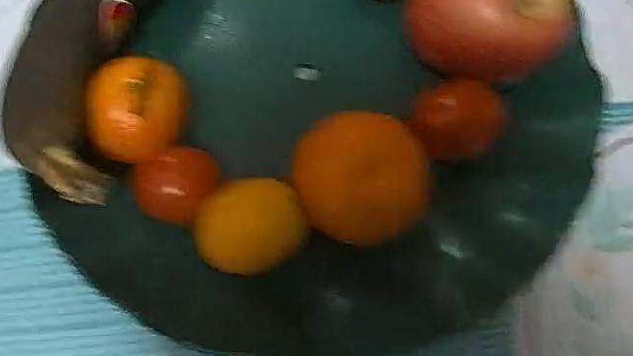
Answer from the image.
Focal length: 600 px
- With respect to the picture, does the green plate seen at (x=268, y=32) head down or up to reach the orange-coloured fruit seen at (x=138, y=98)?
A. up
B. down
- B. down
- is the orange seen at (x=361, y=169) less than 0.02 metres across
A. No
B. Yes
- A. No
- Considering the location of the orange-coloured fruit seen at (x=138, y=98), what displacement along the camera's left/right, up/down and forward/back would the orange seen at (x=361, y=169) need to reach it?
A. left 0.08 metres, down 0.03 metres, forward 0.00 metres
B. right 0.08 metres, down 0.03 metres, forward 0.00 metres
C. left 0.08 metres, up 0.03 metres, forward 0.00 metres
D. right 0.08 metres, up 0.03 metres, forward 0.00 metres
- C. left 0.08 metres, up 0.03 metres, forward 0.00 metres
- The green plate seen at (x=268, y=32) is the target. Which way does the orange-coloured fruit seen at (x=138, y=98) have to move in the image to reach it, right or left?
A. right
B. left
- A. right
